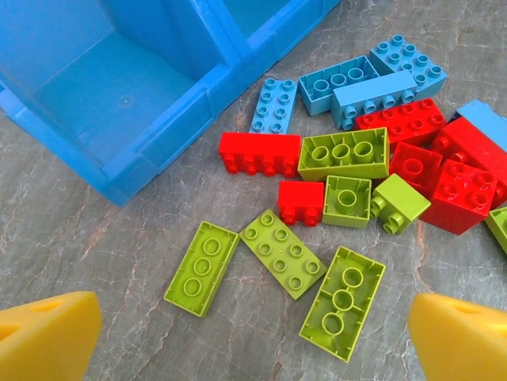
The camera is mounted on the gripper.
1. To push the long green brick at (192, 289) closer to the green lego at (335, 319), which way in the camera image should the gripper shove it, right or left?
right
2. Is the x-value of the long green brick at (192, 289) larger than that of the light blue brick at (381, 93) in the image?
no
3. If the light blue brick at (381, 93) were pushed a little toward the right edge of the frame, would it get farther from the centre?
yes
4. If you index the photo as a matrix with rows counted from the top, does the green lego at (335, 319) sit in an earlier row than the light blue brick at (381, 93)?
no
